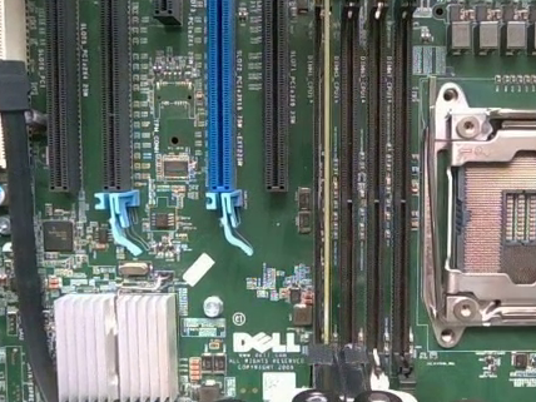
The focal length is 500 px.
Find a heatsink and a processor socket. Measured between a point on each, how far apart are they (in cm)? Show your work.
Heatsink: pixel (115, 340), depth: about 18.8 cm
Processor socket: pixel (521, 180), depth: about 18.9 cm
Offset across the image: about 16.8 cm
Depth offset = 18.9 - 18.8 = 0.1 cm
Total distance = sqrt(offset across the image^2 + depth offset^2) = sqrt(16.8^2 + 0.1^2) = 16.8 cm
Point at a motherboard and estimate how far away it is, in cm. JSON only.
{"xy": [321, 129], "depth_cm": 19.0}
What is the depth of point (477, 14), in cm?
18.9
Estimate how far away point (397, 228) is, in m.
0.190
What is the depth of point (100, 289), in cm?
19.6
